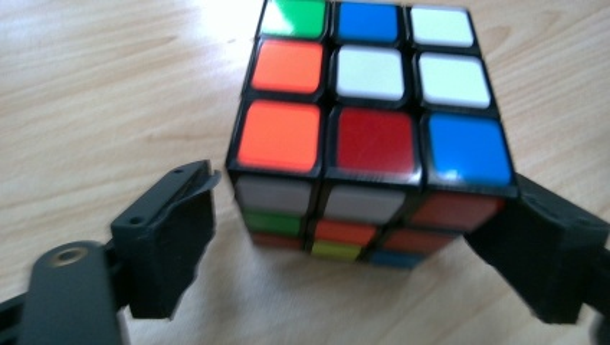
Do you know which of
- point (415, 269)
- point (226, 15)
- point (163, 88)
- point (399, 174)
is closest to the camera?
point (399, 174)

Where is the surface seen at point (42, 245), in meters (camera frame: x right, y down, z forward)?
(-0.091, 0.025, 0.107)

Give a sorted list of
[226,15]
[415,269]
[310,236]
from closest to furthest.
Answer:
1. [310,236]
2. [415,269]
3. [226,15]

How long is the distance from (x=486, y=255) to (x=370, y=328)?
4.2 cm

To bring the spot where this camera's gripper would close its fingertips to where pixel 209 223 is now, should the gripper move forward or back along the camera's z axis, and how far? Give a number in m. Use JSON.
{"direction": "back", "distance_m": 0.028}

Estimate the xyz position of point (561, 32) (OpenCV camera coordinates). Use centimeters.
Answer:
(14.1, -7.7, 17.0)

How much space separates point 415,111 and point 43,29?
0.19 m

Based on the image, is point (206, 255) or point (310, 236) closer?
point (310, 236)

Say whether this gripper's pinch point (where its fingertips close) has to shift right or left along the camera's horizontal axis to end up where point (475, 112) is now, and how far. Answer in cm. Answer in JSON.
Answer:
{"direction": "right", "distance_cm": 2.6}

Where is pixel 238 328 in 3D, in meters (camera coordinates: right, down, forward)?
(-0.021, 0.048, 0.097)

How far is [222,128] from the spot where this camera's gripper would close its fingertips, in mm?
54

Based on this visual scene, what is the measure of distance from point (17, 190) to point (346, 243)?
0.12 meters

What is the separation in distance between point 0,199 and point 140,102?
6.1cm

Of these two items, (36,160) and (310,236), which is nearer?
(310,236)

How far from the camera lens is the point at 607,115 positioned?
0.14 m

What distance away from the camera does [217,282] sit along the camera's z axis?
10.3 centimetres

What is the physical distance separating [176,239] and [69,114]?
0.11 m

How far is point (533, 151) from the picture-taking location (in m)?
0.13

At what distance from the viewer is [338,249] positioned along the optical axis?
98mm

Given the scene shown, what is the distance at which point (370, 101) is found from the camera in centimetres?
6.5

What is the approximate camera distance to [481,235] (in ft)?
0.26

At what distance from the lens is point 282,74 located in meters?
0.07

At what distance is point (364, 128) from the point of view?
62mm

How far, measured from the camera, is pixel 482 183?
58mm

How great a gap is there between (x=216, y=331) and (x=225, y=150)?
66 mm

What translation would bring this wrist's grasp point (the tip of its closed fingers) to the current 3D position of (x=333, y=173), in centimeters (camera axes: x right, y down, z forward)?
(-0.5, -0.2, -5.4)

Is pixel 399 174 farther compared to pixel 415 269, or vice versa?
pixel 415 269
